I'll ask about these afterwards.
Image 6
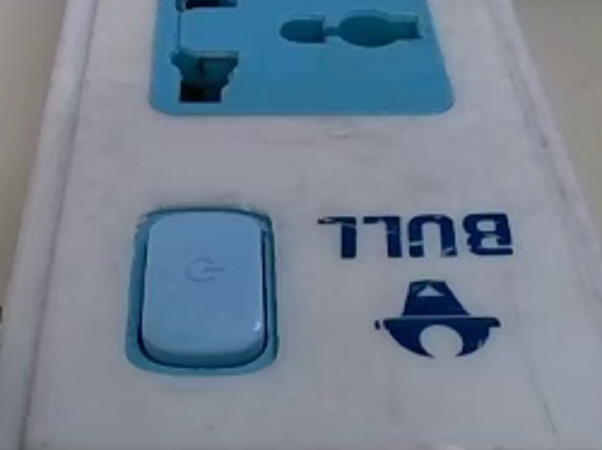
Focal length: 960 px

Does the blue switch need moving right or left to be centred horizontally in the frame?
right
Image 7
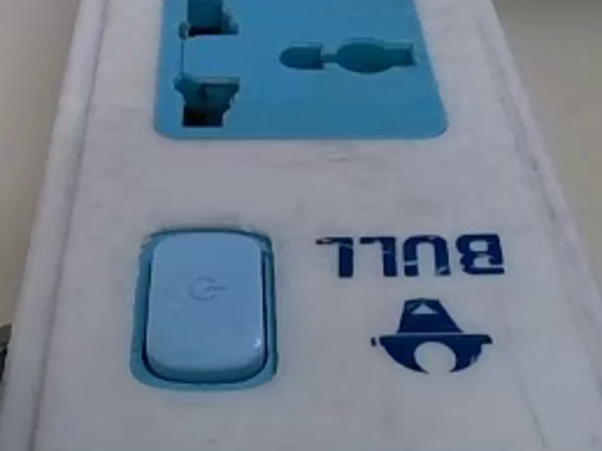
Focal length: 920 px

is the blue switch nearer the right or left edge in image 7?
left
